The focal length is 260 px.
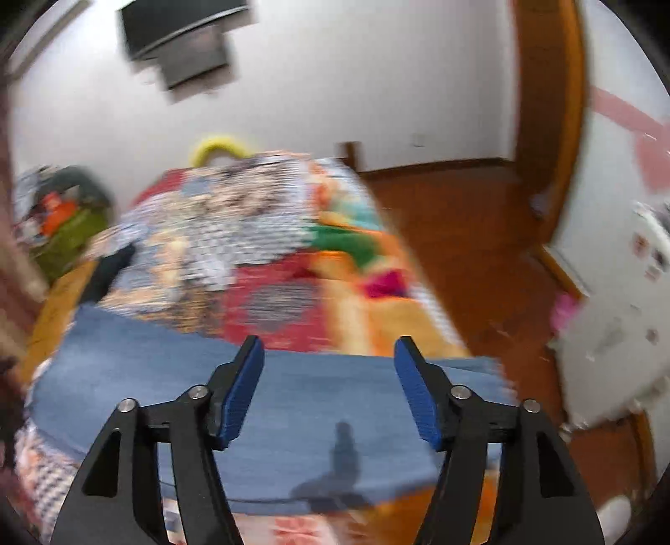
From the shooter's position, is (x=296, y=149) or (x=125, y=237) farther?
(x=296, y=149)

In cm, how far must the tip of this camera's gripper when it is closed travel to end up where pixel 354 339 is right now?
18.8

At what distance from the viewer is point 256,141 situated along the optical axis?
1.362 m

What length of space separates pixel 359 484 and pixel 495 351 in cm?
83.6

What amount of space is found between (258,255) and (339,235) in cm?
16.2

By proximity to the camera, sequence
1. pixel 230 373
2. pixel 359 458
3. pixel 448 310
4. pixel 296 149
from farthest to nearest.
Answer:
pixel 296 149
pixel 448 310
pixel 359 458
pixel 230 373

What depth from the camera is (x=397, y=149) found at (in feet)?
5.170

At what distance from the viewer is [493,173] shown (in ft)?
5.458

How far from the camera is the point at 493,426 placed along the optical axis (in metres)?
0.058

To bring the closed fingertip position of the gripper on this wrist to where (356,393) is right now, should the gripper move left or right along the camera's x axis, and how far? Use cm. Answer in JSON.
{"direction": "right", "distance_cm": 2.9}

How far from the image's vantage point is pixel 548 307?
2.680 ft

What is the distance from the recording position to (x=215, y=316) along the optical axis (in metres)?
0.381

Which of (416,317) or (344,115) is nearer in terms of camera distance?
(416,317)

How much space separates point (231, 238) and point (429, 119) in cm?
165.1

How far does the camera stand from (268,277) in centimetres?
45.2

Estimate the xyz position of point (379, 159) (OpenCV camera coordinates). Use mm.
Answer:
(357, -811, 1612)

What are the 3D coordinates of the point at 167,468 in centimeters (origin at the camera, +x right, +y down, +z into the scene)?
(-16.0, 19.1, 17.0)

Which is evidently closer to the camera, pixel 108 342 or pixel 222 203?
pixel 108 342

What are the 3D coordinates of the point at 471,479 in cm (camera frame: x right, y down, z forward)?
(3.4, 4.8, 4.0)

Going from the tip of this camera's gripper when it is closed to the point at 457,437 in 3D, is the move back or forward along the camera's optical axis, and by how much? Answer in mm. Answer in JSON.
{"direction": "back", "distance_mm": 75}

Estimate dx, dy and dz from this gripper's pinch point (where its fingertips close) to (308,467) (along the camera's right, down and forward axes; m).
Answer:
(-0.018, 0.138, 0.063)

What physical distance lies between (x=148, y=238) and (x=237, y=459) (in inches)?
26.78

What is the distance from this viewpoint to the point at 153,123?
1.080 meters

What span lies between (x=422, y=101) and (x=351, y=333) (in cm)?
171.0

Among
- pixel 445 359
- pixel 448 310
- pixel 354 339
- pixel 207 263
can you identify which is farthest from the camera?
pixel 448 310

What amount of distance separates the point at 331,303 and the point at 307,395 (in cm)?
14.2

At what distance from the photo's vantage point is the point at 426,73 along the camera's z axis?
1.180 metres
